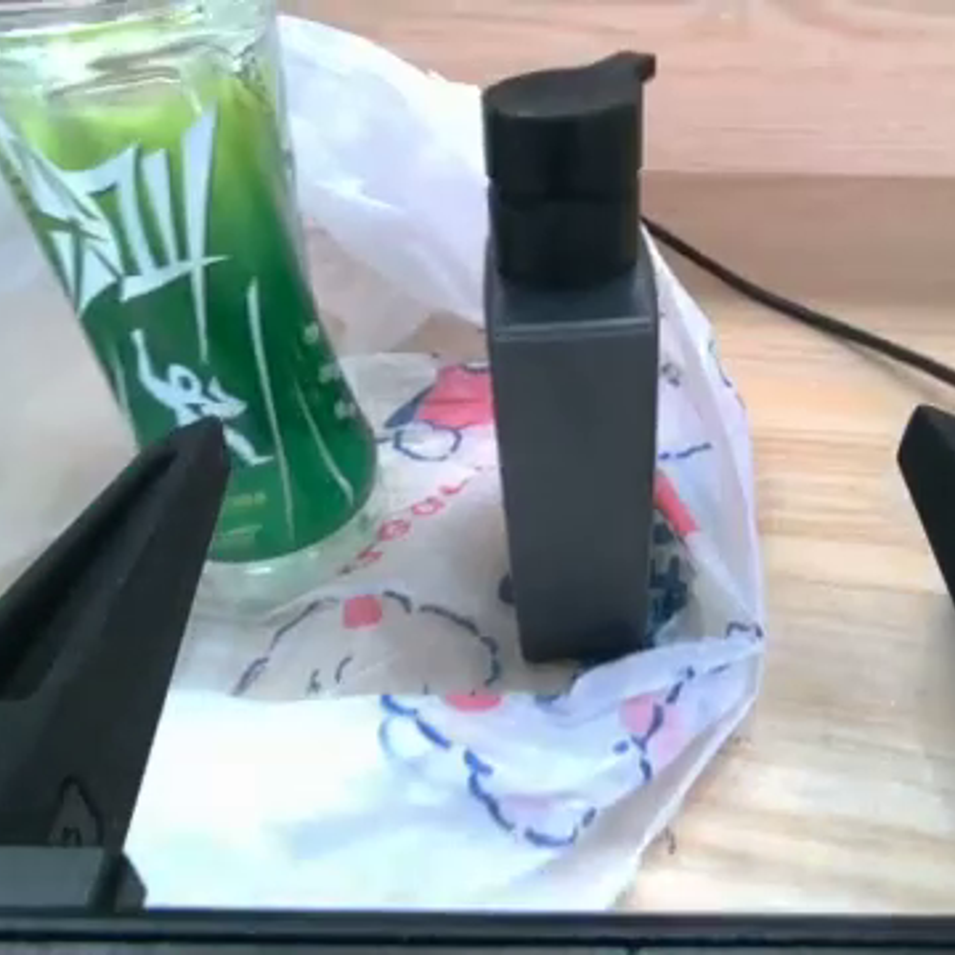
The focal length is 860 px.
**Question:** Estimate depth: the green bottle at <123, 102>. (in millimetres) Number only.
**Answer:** 164

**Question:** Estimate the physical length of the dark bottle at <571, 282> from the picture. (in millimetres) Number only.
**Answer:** 143

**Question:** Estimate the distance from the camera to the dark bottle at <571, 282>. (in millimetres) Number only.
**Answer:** 177

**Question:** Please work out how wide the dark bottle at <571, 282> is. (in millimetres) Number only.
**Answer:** 33

